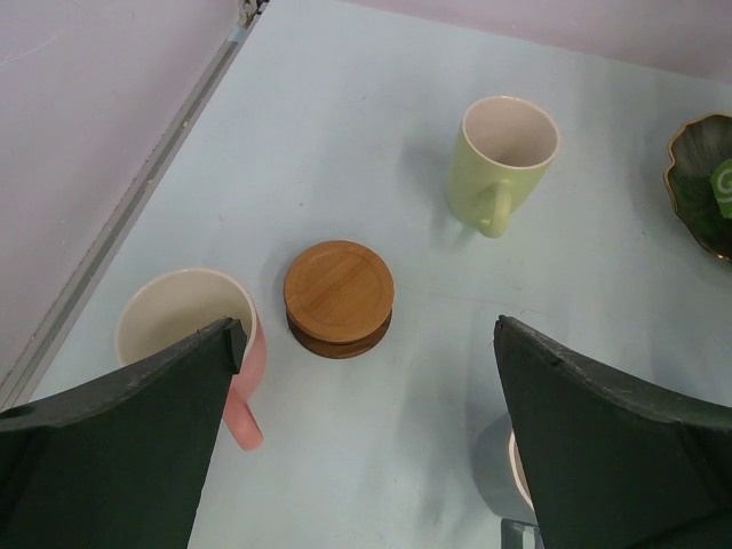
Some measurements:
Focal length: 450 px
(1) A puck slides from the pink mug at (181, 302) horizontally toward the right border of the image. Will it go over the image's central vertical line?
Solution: yes
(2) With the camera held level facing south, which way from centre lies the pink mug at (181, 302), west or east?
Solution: east
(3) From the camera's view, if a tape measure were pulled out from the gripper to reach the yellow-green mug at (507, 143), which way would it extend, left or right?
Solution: right
